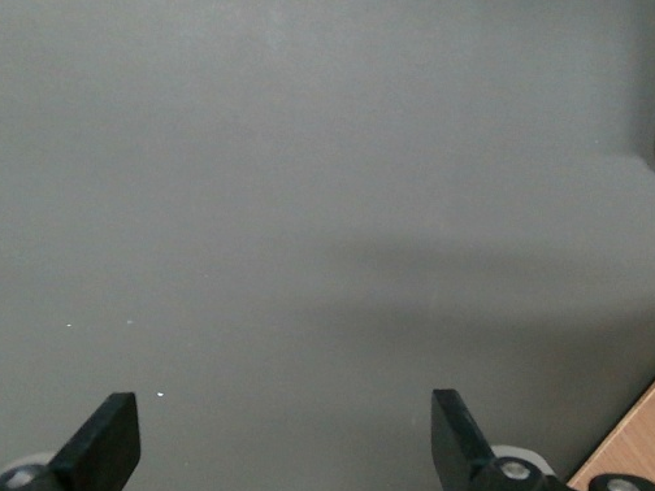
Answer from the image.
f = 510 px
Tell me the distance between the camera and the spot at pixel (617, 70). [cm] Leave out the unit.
53.9
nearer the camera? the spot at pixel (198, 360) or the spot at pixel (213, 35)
spot at pixel (213, 35)
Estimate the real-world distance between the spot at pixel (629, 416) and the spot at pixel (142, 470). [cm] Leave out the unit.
64.5
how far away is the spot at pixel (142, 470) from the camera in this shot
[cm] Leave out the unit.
70.6
